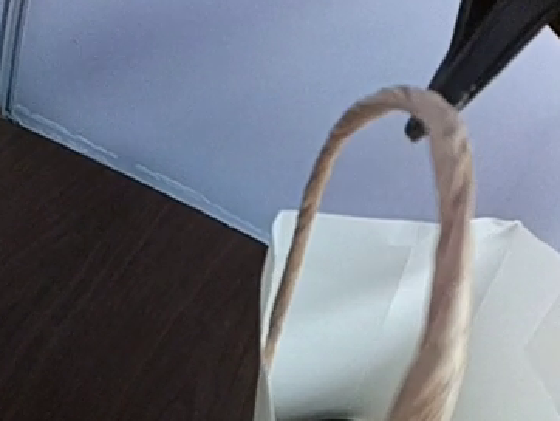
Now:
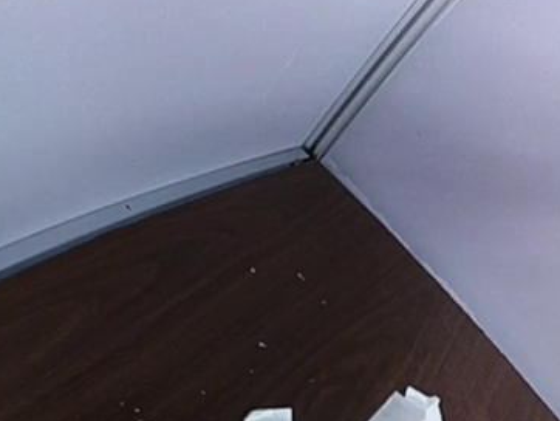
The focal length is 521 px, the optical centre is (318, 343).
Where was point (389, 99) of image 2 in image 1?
[37, 22]
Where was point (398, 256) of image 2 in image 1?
[81, 171]
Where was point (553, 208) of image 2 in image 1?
[224, 50]
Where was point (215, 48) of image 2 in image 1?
out of view
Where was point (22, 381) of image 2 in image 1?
out of view
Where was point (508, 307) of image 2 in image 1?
[230, 174]
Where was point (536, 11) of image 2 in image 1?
out of view
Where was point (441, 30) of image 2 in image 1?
out of view
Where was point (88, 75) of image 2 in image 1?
out of view
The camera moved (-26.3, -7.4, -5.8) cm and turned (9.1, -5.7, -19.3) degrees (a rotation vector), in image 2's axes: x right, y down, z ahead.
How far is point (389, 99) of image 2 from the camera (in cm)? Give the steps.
In image 1: (37, 22)
Lens distortion: too large to triangulate
Depth ≈ 66.7 cm
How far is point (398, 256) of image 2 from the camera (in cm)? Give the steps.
In image 1: (81, 171)
Lens distortion: too large to triangulate
Depth ≈ 67.3 cm
